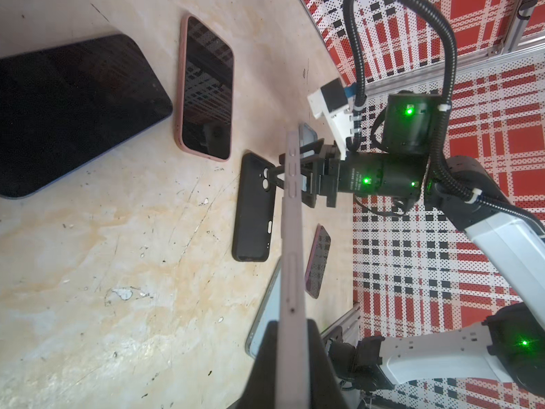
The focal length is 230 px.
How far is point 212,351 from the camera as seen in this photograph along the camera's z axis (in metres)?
0.29

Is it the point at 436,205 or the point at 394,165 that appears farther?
the point at 394,165

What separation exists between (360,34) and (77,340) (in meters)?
0.83

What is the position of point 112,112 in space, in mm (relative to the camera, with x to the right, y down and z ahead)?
(-134, -73, 206)

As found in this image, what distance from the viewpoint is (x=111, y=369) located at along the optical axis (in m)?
0.21

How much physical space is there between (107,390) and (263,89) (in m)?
0.40

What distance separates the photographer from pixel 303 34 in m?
0.52

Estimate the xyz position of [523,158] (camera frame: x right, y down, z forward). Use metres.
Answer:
(0.695, -0.119, 0.581)

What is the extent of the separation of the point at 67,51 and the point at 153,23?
9.6 centimetres

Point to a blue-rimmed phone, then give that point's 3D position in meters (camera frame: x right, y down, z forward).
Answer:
[57,113], at (-0.154, -0.061, 0.179)

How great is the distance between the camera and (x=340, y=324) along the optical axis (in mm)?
634

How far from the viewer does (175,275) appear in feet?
0.84

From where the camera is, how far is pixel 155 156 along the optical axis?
24.2cm

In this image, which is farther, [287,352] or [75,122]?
[75,122]

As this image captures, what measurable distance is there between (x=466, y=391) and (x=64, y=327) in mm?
911

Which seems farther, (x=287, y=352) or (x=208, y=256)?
(x=208, y=256)

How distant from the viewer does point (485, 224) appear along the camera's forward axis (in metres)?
0.25

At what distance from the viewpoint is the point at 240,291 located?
1.085 ft
